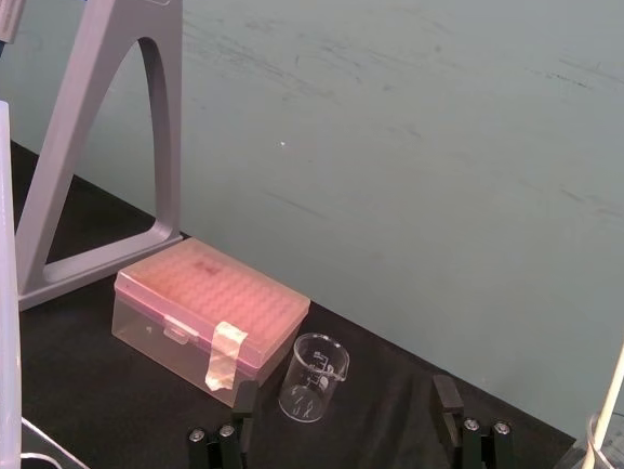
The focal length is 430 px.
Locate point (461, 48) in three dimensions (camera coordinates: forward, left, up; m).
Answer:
(0.560, -0.197, 0.246)

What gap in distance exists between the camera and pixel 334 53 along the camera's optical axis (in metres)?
0.623

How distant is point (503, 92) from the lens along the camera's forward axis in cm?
55.4

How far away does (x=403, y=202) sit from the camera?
644 millimetres

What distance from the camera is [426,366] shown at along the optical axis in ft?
1.252

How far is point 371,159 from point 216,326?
0.440m

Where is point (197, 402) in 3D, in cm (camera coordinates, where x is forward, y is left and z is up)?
(27.9, 7.5, -11.0)

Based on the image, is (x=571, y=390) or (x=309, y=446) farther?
(x=571, y=390)

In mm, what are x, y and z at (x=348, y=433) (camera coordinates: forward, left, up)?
(294, -26, -139)

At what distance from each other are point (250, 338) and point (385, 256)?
1.442 feet

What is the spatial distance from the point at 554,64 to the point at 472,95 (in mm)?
101

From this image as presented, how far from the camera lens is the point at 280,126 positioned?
0.686 meters

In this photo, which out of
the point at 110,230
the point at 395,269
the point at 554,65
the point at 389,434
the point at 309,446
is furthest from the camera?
the point at 395,269

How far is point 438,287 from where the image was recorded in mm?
658

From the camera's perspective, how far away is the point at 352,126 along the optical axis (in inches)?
25.31

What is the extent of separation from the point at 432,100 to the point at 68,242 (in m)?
0.478

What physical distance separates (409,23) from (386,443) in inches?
20.50

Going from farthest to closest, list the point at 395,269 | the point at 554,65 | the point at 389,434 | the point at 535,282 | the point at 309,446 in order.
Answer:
the point at 395,269 → the point at 535,282 → the point at 554,65 → the point at 389,434 → the point at 309,446

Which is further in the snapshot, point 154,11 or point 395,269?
point 395,269

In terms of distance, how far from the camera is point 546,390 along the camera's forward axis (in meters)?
0.635

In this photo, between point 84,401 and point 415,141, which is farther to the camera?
point 415,141

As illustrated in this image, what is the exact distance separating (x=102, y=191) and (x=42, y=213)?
0.712 feet

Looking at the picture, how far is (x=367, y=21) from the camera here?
0.594m
